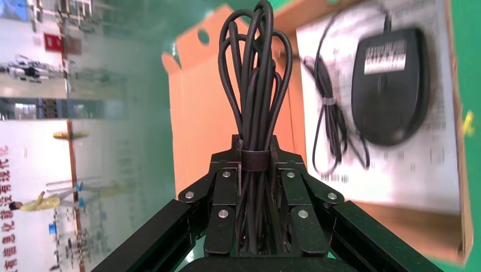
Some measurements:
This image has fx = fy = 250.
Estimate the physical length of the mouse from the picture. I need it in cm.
10.3cm
